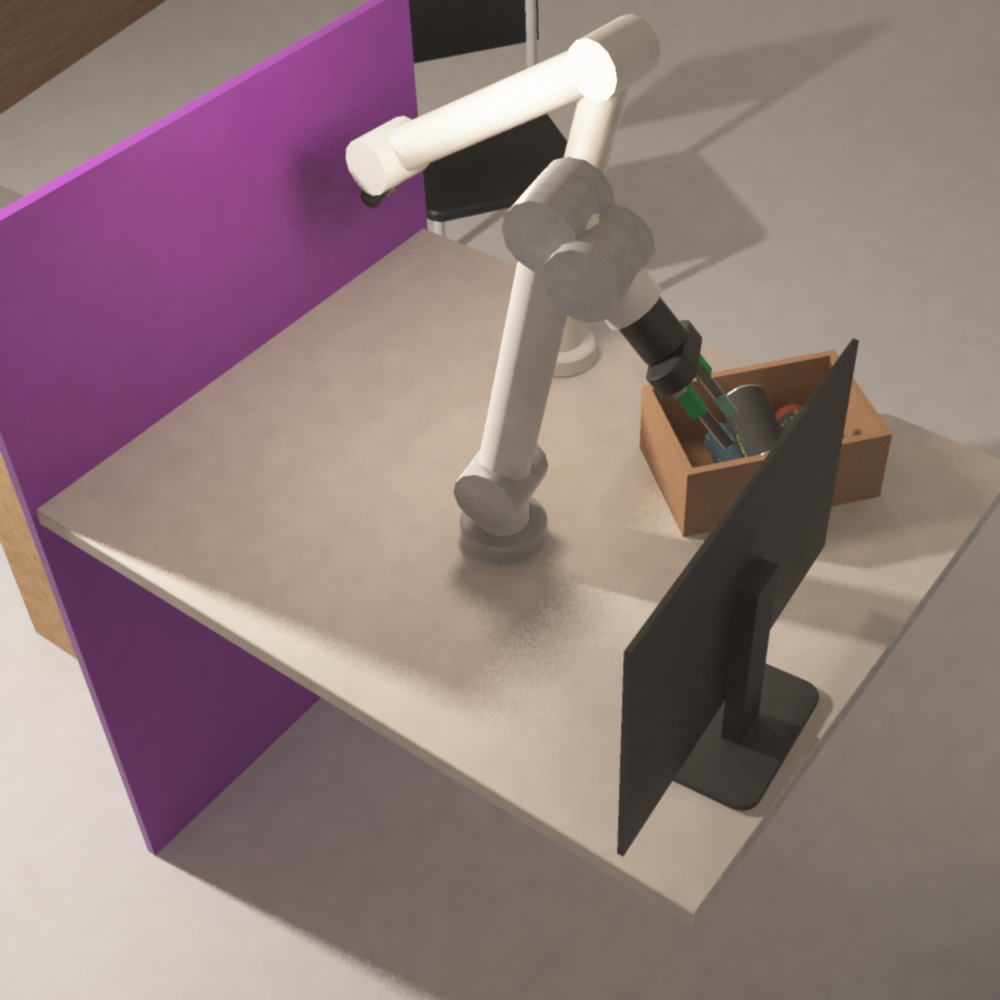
[request] Estimate the camera's range to the can @ (753,421).
[1] 9.49 m [2] 2.03 m [3] 4.39 m [4] 0.94 m
[reply] [2]
[request] How far back from the lens is the monitor @ (731,631)?
[1] 1.65 m [2] 2.93 m
[reply] [1]
[request] In three-dimensional space, how far apart are the monitor @ (731,631) and the can @ (753,421)?
[1] 0.47 m [2] 0.88 m
[reply] [1]
[request] Quick one: how much further out is point (140,419) than point (765,774)?
[1] 0.50 m [2] 0.24 m
[reply] [1]
[request] Tell me how far into the scene point (791,688) sits, measured from the camera.
[1] 1.19 m [2] 1.83 m
[reply] [2]
[request] Is point (750,373) or is point (704,727) the farther one from the camera?
[1] point (750,373) [2] point (704,727)
[reply] [1]
[request] Straight-line distance, point (791,688) to point (719,516)?
[1] 0.15 m [2] 0.07 m [3] 0.30 m [4] 0.03 m
[reply] [3]
